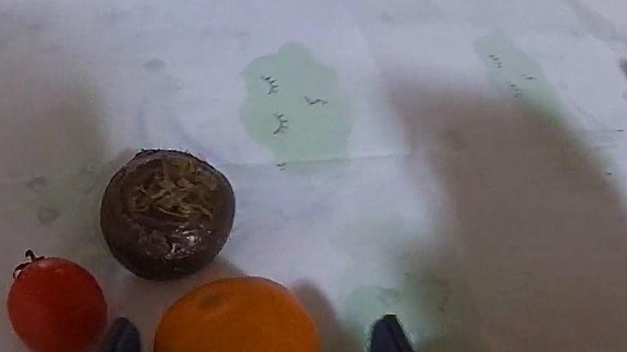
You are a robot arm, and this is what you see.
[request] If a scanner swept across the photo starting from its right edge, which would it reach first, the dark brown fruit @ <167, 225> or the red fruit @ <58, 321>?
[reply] the dark brown fruit
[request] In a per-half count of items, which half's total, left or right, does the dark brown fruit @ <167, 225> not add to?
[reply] right
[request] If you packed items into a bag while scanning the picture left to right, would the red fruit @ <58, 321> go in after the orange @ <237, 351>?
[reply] no
